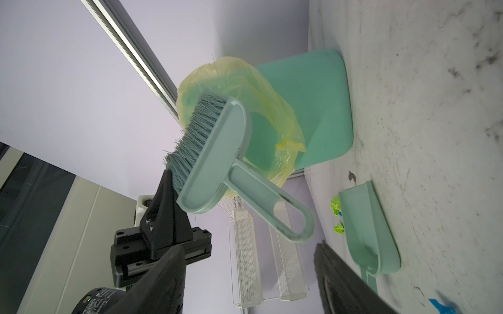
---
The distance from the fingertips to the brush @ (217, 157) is 10 cm.
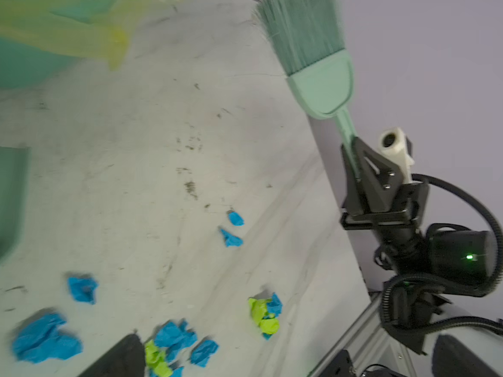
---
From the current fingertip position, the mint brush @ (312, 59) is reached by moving 2 cm right, 7 cm up and 24 cm forward.
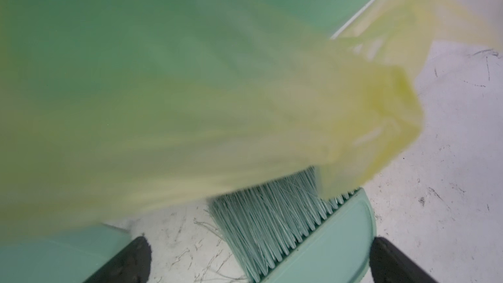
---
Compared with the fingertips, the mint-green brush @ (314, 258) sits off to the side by 4 cm right.
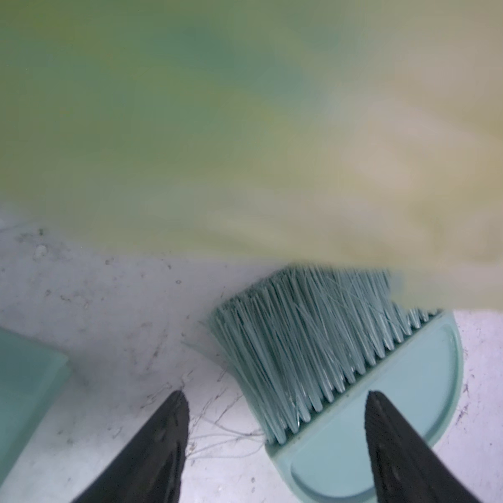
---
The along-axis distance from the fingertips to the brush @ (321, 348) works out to 4 cm.
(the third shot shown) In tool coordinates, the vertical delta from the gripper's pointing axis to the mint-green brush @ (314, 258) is 8 cm down.
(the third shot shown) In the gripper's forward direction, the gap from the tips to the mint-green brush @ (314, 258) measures 5 cm.
